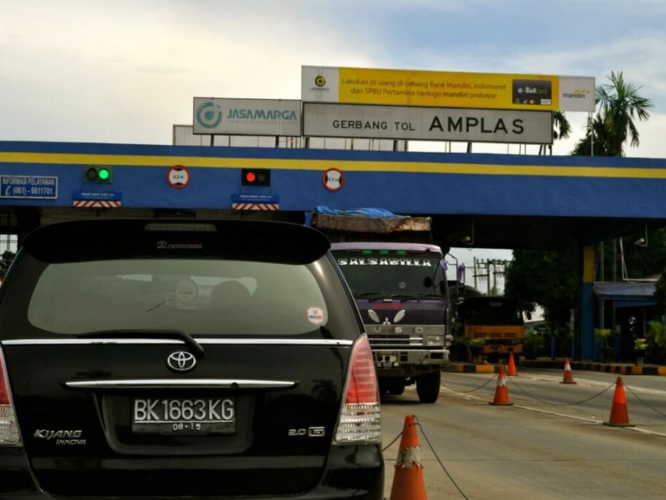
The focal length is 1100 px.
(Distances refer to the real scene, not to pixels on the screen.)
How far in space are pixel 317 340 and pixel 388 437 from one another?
25.5ft

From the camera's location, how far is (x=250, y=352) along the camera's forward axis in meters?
4.36

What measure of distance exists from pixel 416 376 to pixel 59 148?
16.0m

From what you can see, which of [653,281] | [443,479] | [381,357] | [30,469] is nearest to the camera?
[30,469]

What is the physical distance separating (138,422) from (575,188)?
1142 inches

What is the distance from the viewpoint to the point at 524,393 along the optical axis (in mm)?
22717

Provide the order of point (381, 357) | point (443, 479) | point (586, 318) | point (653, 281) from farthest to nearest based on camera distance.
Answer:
point (653, 281), point (586, 318), point (381, 357), point (443, 479)

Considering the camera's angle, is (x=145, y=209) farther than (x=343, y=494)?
Yes

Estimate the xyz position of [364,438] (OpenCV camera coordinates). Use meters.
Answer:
(0.13, 0.76, 4.46)

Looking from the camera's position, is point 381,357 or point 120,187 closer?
point 381,357

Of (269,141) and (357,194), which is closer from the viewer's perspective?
(357,194)

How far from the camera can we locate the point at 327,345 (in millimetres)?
4465

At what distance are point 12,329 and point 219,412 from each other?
2.91ft

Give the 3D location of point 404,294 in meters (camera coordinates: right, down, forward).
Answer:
(1.14, 0.71, 17.53)

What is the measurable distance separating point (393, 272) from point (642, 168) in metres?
17.0

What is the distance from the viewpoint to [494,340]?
132 feet

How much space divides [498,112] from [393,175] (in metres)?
6.67

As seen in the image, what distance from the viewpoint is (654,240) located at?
66.3 metres

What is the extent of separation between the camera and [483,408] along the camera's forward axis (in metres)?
17.8

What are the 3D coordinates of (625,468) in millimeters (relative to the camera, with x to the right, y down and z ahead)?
(2702, 2008, 10202)

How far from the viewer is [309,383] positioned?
4394mm

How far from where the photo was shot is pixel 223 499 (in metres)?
4.21

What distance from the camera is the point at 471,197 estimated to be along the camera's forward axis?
3175 cm
